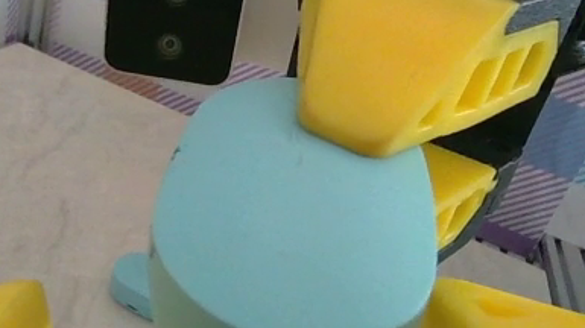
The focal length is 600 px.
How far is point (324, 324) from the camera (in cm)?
6.9
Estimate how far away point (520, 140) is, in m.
0.16
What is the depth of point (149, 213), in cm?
56.2
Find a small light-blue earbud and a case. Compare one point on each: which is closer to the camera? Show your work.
Small light-blue earbud: pixel (129, 283), depth ≈ 44.3 cm
Case: pixel (289, 252), depth ≈ 7.6 cm
Comparison: 7.6 < 44.3
Closer to the camera: case
